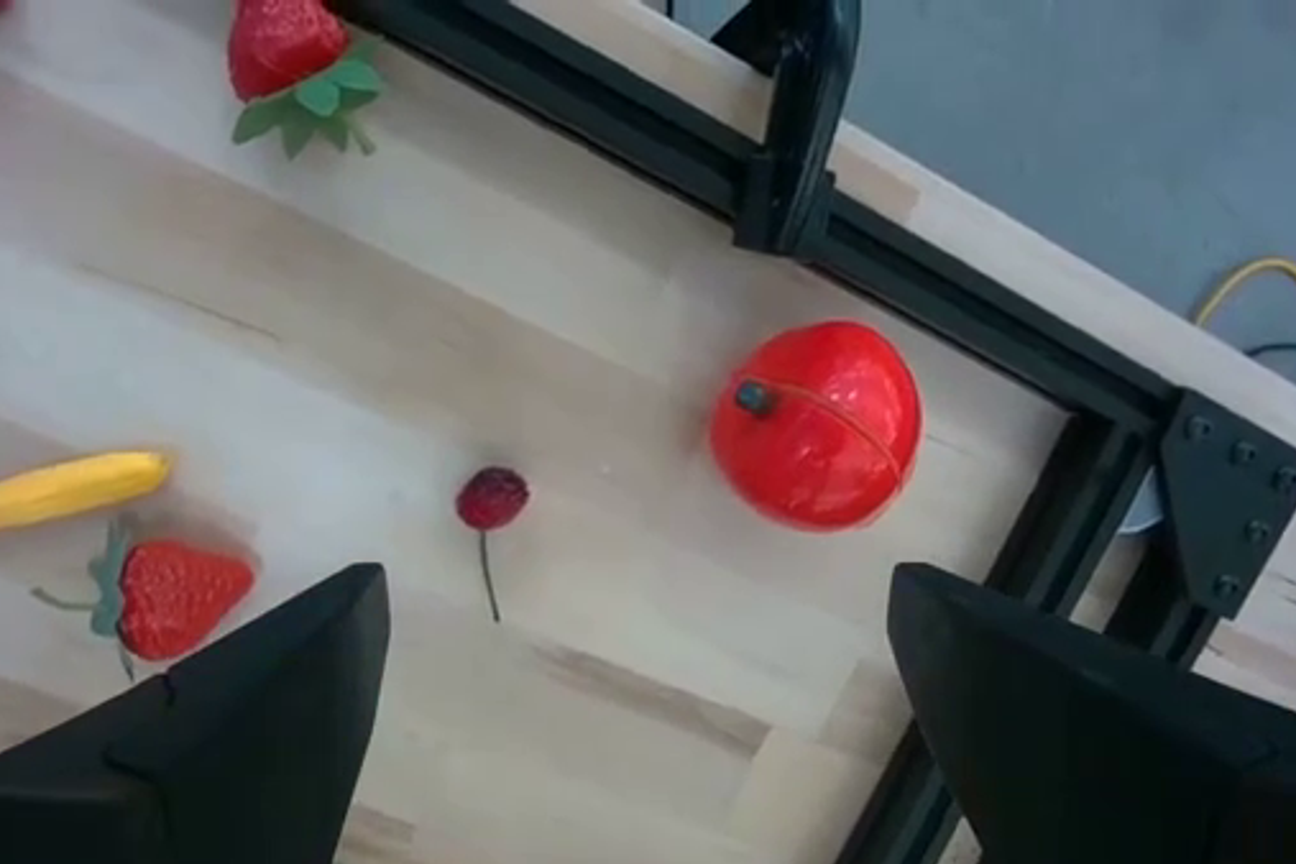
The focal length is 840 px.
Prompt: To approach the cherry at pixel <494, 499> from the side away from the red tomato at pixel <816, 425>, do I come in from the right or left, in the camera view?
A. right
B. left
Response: B

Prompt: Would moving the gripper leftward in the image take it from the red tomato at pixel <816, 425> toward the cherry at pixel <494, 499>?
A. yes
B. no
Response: A

